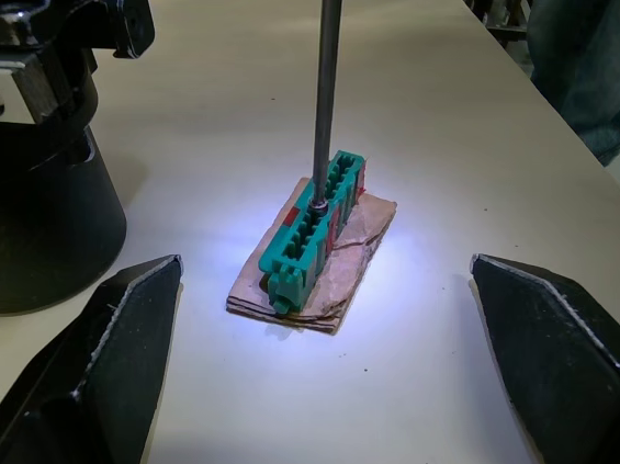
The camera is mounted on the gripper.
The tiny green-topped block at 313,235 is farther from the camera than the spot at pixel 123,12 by 2.4 centimeters.
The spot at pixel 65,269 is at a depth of 10.1 centimeters.
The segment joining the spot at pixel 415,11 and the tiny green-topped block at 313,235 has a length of 20.5 centimeters.
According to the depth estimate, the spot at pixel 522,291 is 8.2 centimeters from the camera.
